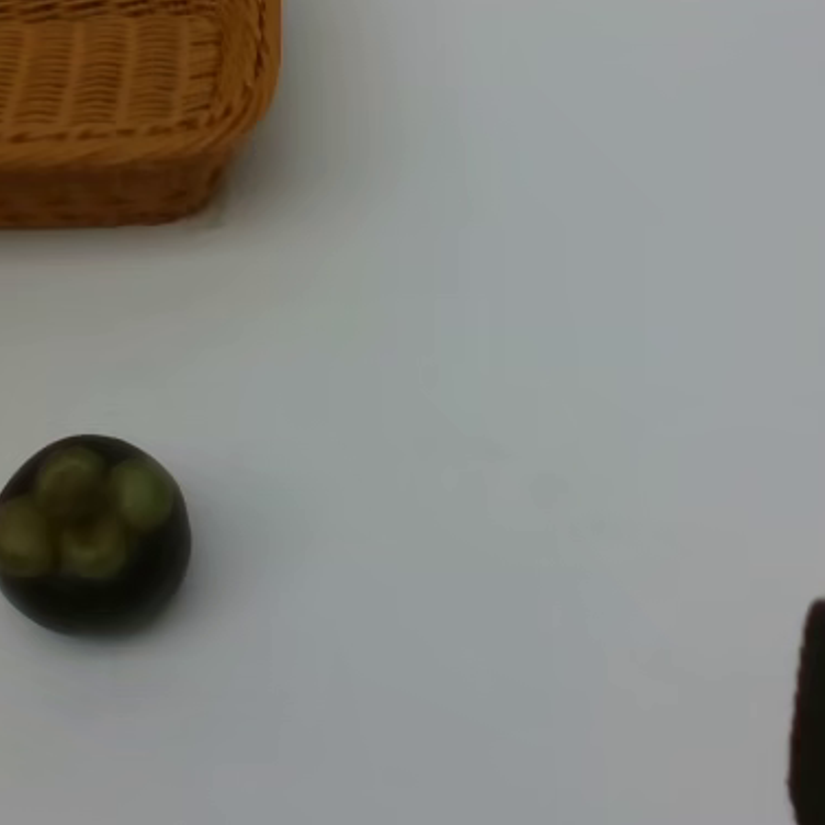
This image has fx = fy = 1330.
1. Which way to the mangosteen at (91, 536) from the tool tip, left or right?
left
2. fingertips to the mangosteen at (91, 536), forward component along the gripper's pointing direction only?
23.5 centimeters
